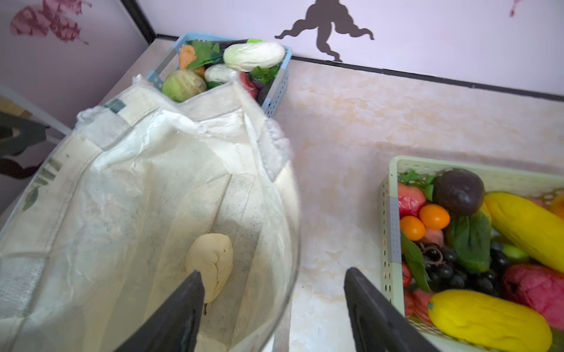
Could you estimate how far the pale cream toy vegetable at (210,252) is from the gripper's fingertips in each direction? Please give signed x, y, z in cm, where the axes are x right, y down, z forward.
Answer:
(-9.3, 6.6, 19.5)
